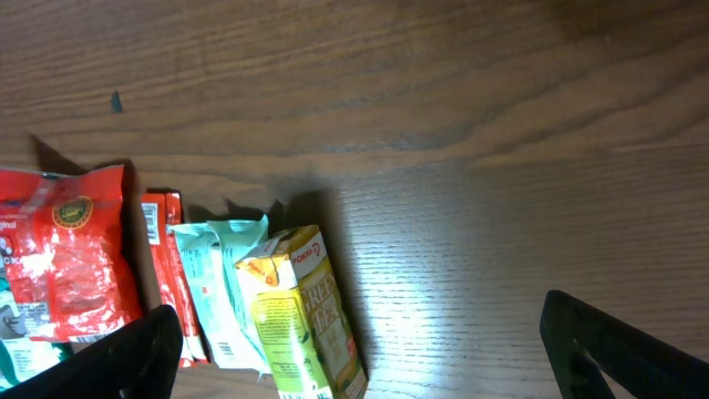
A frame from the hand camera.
Prompt: In which lateral direction, left or right, does the package located at 291,294 sit relative to the gripper? Reply in plain English.
Response: I'd say left.

Prompt: Give the straight-line distance between the pale green packet located at 215,243 and the tool tip. Reply in plain English.
Response: About 0.184 m straight-line.

Prompt: do i go right to grab the red snack packet located at 161,205?
Response: no

Prompt: 0.046 m forward along the gripper axis — would that still leave it short of the package located at 291,294?
Response: yes

Prompt: How deep is the red snack packet located at 161,205 relative to the fingertips, in the gripper's pointing direction? Reply in plain English.
Response: Something like 0.180 m.

